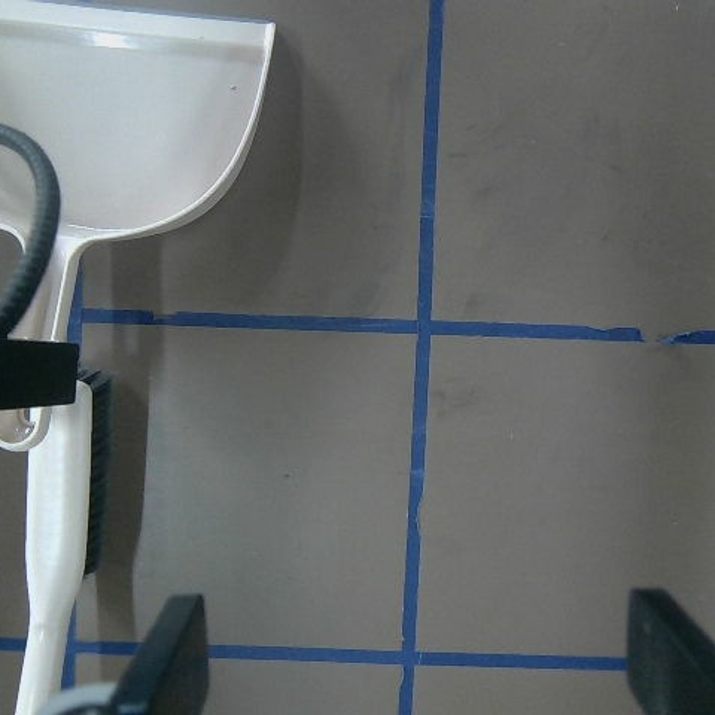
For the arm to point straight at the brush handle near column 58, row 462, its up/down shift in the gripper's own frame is 3 cm down.
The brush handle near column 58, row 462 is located 34 cm from the end effector's fingertips.
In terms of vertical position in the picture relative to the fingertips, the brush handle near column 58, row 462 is further up.
